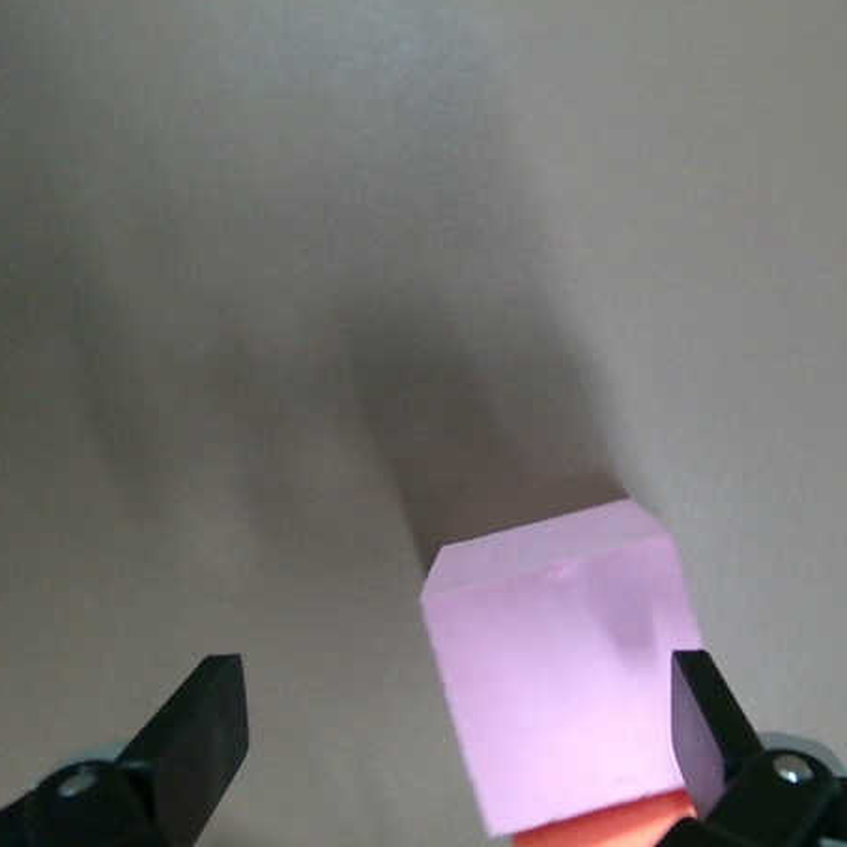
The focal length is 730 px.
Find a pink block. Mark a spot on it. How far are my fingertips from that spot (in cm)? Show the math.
Where the fingertips would meet: at (459, 664), depth ≈ 16.4 cm
Pink block: at (559, 617), depth ≈ 16.8 cm
Forward = object depth − fingertip depth = 16.8 − 16.4 = 0.4 cm
Right of the fingertips ≈ 2.3 cm
Down from the fingertips ≈ -0.9 cm
Straight-line distance = √(forward² + right² + down²) = √(0.4² + 2.3² + (-0.9)²) = 2.5 cm
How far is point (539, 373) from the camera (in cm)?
23.0
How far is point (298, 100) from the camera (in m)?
0.232
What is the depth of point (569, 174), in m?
0.232
